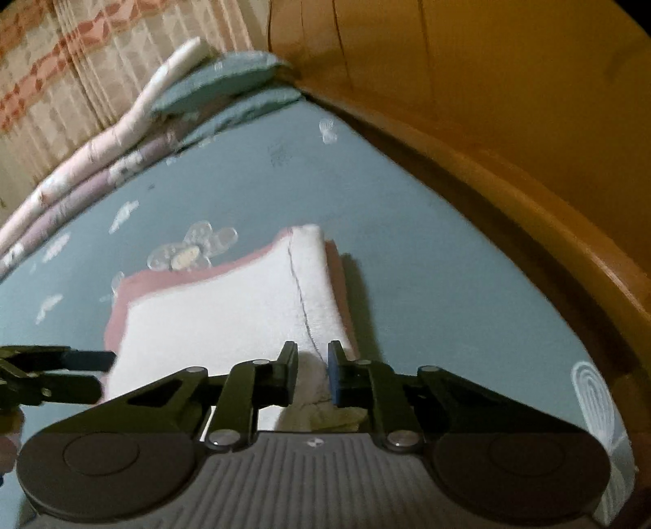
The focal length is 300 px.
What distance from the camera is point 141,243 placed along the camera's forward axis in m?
0.458

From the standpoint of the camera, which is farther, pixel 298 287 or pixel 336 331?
pixel 298 287

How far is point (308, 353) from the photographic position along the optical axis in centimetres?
14.7

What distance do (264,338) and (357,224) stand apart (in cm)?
18.3

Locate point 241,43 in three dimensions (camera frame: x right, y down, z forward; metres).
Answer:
(-0.541, -1.707, 1.659)

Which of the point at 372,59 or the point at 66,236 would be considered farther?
the point at 66,236

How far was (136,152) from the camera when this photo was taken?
0.839m

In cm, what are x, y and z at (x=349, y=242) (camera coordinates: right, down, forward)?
(3.3, -3.5, 29.1)

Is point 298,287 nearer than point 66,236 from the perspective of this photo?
Yes

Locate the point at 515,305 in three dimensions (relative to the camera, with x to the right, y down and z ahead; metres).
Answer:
(0.146, 0.019, 0.186)

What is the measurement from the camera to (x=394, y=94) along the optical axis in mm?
325

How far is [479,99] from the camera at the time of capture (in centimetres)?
19.0

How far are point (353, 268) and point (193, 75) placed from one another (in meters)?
0.861

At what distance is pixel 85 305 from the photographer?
0.389m

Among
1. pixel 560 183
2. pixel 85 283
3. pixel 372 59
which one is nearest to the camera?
pixel 560 183

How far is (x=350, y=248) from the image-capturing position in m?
0.286

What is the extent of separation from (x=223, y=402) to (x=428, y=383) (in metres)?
0.057

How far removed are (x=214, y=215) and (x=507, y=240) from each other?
38.6 centimetres

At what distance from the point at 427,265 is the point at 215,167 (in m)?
0.518

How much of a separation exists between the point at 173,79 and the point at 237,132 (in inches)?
11.97

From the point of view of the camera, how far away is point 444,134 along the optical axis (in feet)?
0.791

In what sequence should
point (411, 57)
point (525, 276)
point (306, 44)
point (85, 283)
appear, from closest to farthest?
point (525, 276) < point (411, 57) < point (85, 283) < point (306, 44)

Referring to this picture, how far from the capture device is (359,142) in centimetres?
45.2
